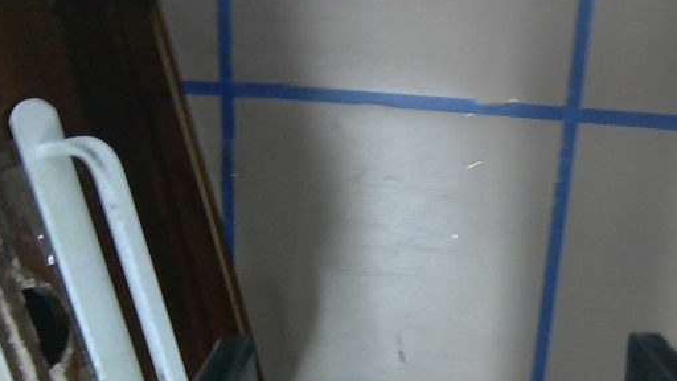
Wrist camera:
**Question:** Approach-axis distance from fingertips to the long white bar handle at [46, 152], please. Reply in plain English.
**Answer:** 0.133 m ahead.

**Question:** Lateral offset, tool tip to the long white bar handle? Reply in plain English.
**Answer:** I'd say 0.176 m to the left.

**Question:** In the gripper frame, where vertically is the long white bar handle compared with the gripper's line of pointing? Reply in plain English.
**Answer:** You need 0.033 m up.

